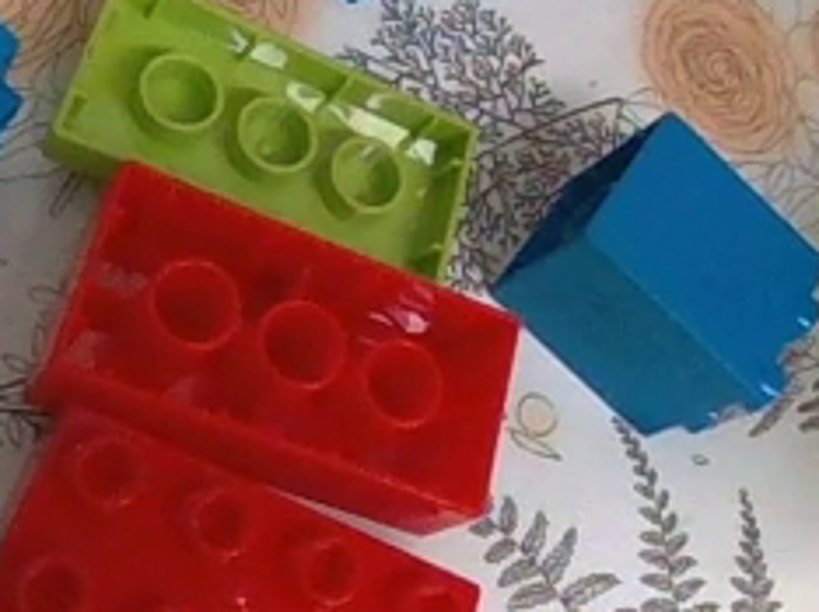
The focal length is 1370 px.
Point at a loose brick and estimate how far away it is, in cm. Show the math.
Position in the image: (274, 347)
Edge pixels: (76, 280), (497, 433)
Span in pixels = √((497 - 76)² + (433 - 280)²) = 448 px
Actual span ≈ 6.3 cm
Depth = focal length × actual span / span in pixels = 1370 × 6.3 / 448 = 19.3 cm
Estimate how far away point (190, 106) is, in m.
0.211
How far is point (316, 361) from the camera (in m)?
0.193
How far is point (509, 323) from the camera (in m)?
0.206
